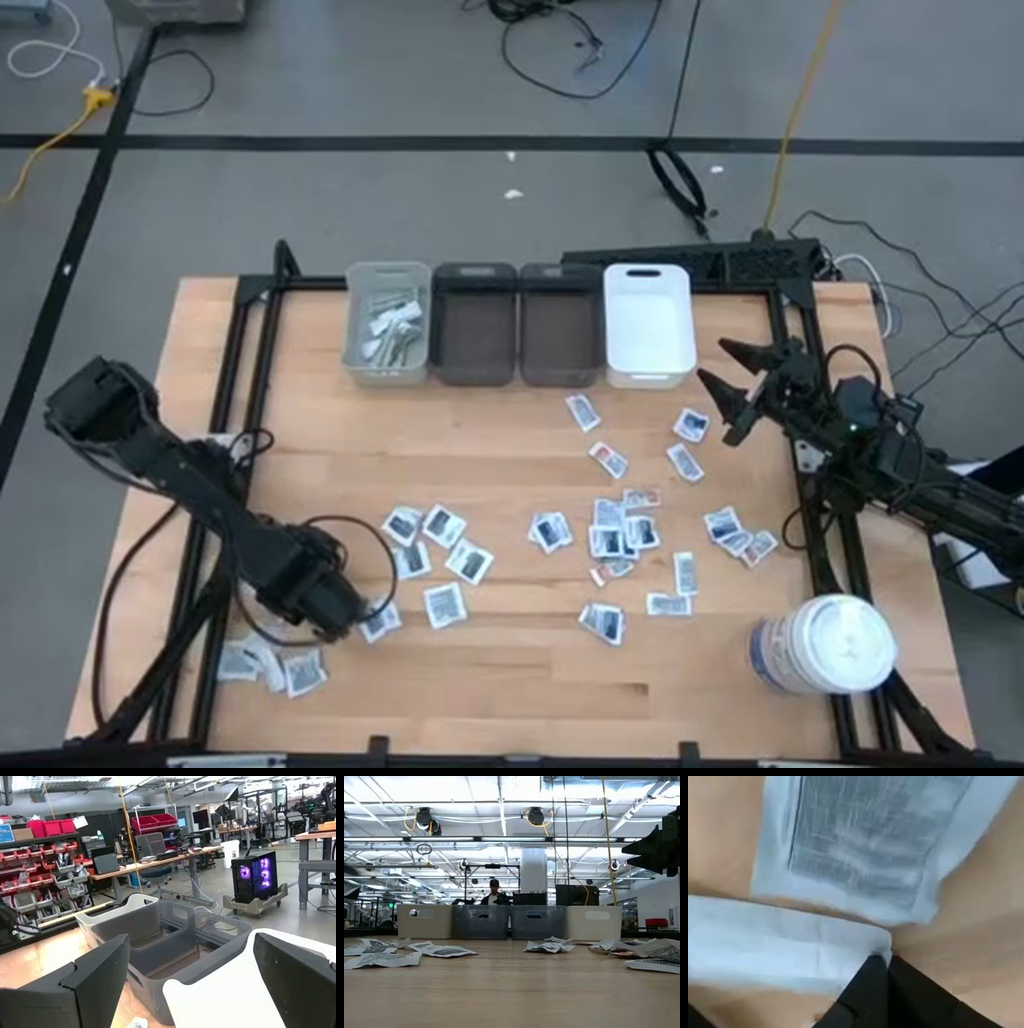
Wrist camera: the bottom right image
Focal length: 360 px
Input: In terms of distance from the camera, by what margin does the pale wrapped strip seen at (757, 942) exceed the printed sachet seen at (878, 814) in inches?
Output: 1.3 in
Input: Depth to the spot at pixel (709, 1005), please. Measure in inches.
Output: 5.5 in
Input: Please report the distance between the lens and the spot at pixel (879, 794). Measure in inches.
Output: 3.1 in
